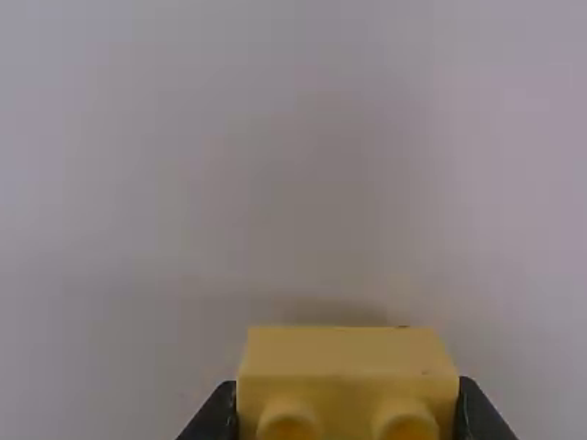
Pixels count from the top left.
**Question:** Which is further off, the surface at (276, 223) or the yellow block at (347, 437)?
**Answer:** The surface at (276, 223).

**Question:** Depth of the surface at (584, 288) from the viewer?
**Answer:** Approximately 10.3 centimeters.

**Question:** Please determine whether the surface at (194, 264) is closer to the camera than the surface at (436, 378). Reply YES or NO.
**Answer:** NO.

**Question:** Give me the depth of the surface at (284, 177).
**Answer:** Approximately 10.5 centimeters.

**Question:** I want to know how far the yellow block at (347, 437) is from the surface at (584, 288).
**Answer:** Approximately 5.5 centimeters.

**Question:** What's the z-distance of the surface at (413, 348) from the camera?
**Answer:** Approximately 8.9 centimeters.

**Question:** distance camera the surface at (78, 314)
**Answer:** Approximately 11.2 centimeters.

